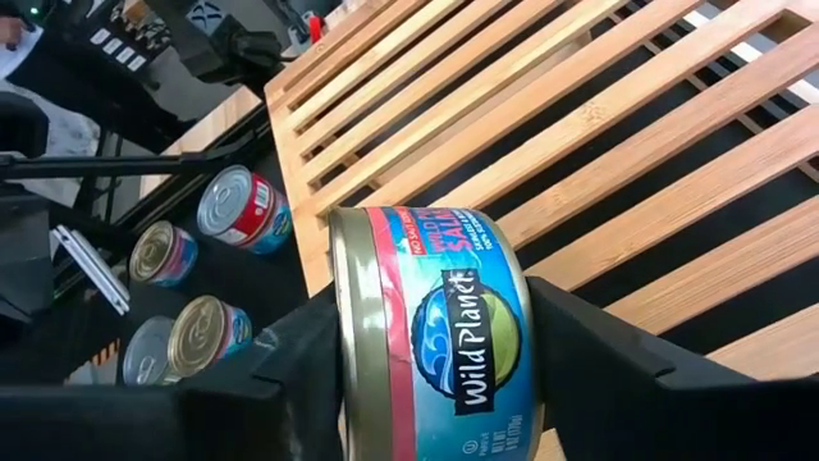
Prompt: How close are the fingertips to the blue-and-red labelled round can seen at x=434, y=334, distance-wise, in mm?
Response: 23 mm.

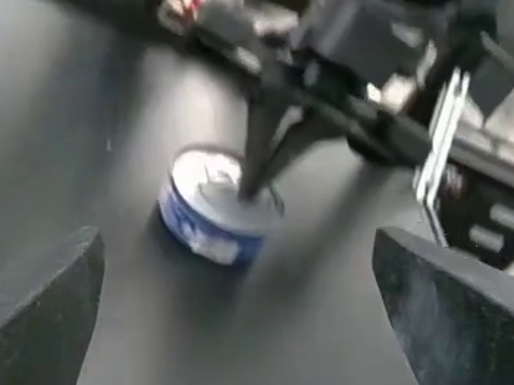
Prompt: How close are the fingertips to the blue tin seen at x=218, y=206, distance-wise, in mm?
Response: 199 mm.

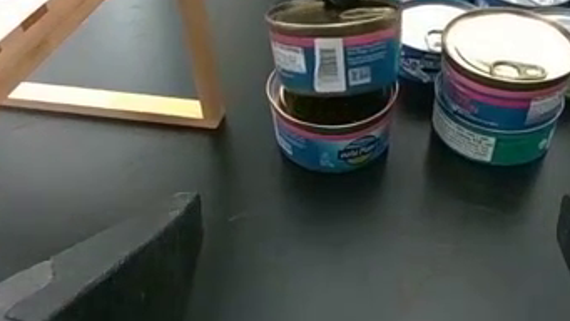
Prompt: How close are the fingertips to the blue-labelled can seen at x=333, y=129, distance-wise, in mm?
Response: 226 mm.

